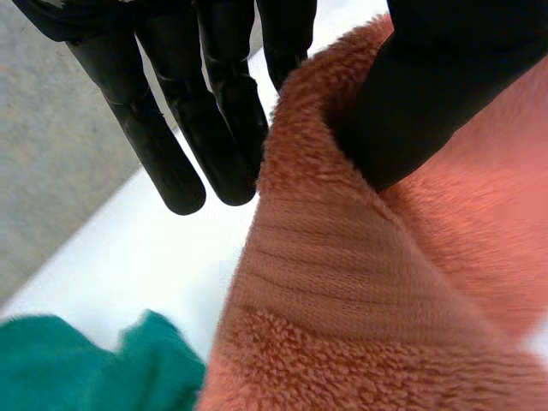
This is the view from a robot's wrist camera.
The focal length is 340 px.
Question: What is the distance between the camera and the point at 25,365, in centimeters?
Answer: 26.5 cm

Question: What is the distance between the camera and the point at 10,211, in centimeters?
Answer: 53.1 cm

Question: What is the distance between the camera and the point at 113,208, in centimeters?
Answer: 57.7 cm

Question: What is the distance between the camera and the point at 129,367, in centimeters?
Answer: 23.5 cm

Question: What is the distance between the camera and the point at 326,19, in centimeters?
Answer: 61.6 cm

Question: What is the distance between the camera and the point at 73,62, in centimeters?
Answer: 53.5 cm

